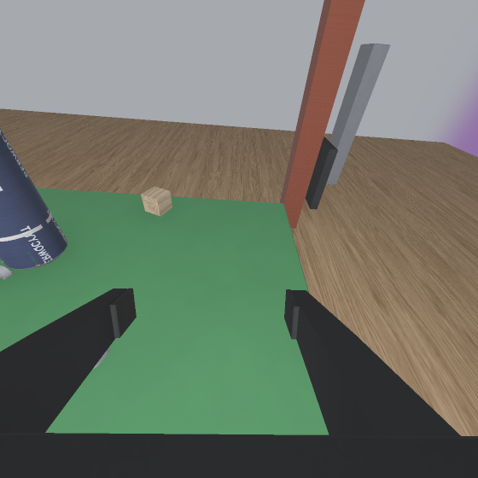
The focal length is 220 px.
In the gripper's own coordinates, how far up or down is the cube from its approach axis?
[1] 1.3 in up
[2] 1.3 in down
-> 1
Could you work out the full three-part move from my fingertips to the point at column 202, row 347?
[1] 0.6 in left, 2.8 in up and 2.2 in forward
[2] 0.6 in left, 2.8 in down and 2.2 in forward
-> 2
How far are the tips of the gripper jaws from the point at column 186, row 297?
[1] 4.4 in
[2] 7.5 in
-> 1
